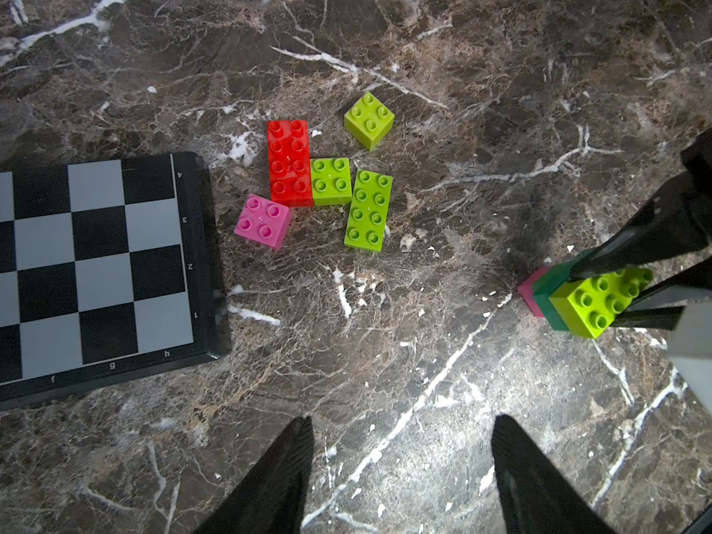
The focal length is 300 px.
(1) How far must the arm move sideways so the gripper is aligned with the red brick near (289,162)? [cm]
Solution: 9 cm to the left
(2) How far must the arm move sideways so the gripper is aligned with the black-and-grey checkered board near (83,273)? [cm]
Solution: 21 cm to the left
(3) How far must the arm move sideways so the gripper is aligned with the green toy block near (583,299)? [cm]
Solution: 12 cm to the right
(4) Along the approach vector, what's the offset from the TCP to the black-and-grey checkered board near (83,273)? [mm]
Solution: approx. 109 mm
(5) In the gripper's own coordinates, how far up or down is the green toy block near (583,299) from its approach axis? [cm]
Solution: 2 cm down
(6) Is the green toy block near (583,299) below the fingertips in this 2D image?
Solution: no
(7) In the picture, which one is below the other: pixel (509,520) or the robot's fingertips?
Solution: pixel (509,520)
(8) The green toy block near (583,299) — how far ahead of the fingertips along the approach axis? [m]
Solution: approx. 0.10 m
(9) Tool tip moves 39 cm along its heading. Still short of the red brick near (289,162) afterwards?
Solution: no
